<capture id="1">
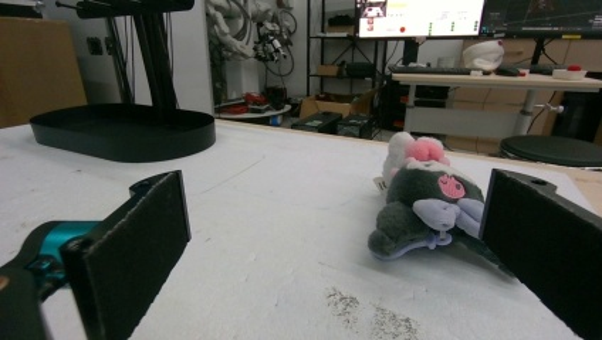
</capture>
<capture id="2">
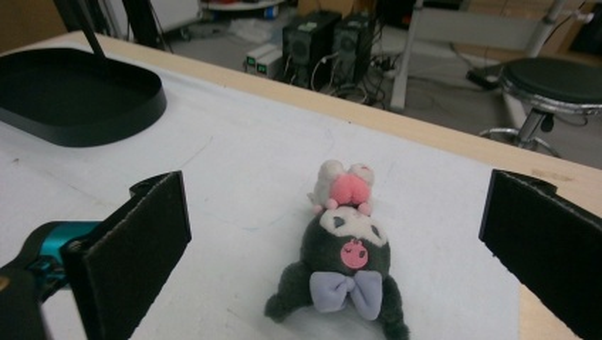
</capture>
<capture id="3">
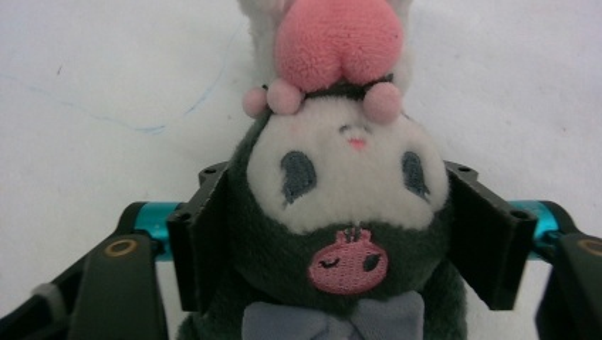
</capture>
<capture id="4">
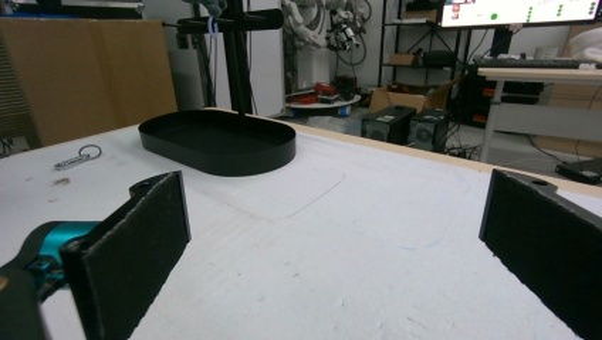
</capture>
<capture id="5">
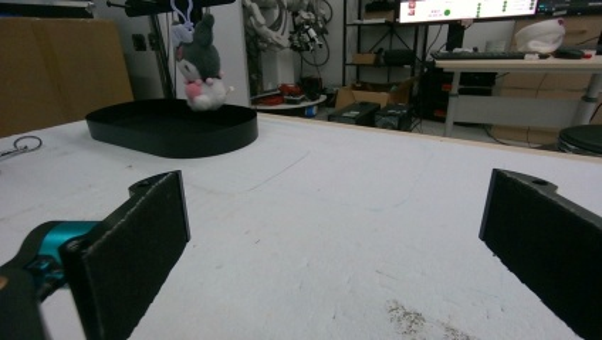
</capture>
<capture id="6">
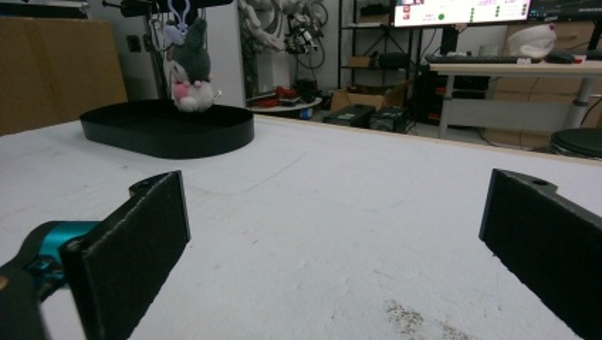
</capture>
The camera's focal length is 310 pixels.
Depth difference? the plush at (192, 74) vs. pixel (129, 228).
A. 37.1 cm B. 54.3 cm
A.
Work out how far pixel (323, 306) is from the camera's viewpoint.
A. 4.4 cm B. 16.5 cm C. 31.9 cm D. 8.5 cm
B.
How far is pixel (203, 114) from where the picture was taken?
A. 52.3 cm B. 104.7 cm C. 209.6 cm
A.
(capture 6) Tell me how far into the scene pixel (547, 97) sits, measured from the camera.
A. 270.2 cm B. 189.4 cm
B.
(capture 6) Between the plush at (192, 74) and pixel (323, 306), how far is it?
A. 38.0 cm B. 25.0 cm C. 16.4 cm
A.
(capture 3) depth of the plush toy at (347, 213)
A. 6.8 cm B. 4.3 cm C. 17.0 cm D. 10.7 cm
A.
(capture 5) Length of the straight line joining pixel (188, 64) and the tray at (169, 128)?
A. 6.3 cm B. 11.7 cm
B.
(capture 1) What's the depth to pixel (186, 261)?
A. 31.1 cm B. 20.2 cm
B.
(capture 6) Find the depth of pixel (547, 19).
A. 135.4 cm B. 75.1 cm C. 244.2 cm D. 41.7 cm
A.
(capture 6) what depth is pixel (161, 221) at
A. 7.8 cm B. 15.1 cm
A.
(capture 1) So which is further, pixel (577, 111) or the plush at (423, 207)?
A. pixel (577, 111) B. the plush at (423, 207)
A.
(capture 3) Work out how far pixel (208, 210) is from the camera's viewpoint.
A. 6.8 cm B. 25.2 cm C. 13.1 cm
A.
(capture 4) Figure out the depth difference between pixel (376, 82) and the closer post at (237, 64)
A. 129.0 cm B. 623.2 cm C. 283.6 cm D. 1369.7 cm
C.
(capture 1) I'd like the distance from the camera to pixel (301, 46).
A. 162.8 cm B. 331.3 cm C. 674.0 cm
B.
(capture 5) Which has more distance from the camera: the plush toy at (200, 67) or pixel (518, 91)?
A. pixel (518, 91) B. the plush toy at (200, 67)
A.
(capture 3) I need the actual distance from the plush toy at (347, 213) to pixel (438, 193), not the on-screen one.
2.5 cm
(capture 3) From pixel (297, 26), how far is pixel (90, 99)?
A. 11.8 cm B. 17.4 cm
A.
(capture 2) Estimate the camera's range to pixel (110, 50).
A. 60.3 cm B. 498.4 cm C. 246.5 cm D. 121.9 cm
A.
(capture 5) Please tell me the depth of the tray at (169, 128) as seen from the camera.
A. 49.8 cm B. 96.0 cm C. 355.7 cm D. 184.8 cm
A.
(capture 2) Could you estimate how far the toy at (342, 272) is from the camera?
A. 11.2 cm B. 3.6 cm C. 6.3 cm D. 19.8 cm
D.
